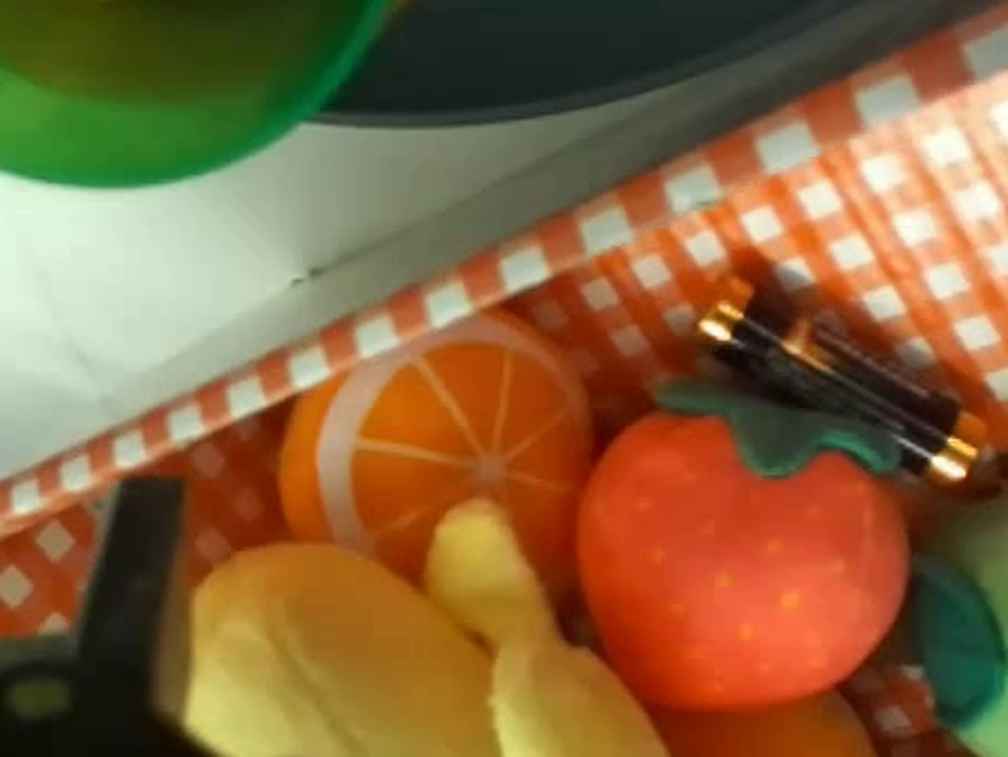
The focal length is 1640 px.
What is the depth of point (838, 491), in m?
0.251
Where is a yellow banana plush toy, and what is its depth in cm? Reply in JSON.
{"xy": [350, 657], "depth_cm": 24.0}
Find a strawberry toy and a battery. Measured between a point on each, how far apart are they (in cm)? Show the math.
Strawberry toy: at (742, 556), depth ≈ 24.8 cm
Battery: at (841, 379), depth ≈ 26.5 cm
Offset across the image ≈ 3.3 cm
Depth offset = 26.5 - 24.8 = 1.7 cm
Total distance = √(offset across the image² + depth offset²) = √(3.3² + 1.7²) = 3.7 cm
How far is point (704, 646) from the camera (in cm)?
25.2
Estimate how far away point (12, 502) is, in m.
0.229
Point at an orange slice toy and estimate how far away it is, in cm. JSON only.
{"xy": [484, 428], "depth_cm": 26.6}
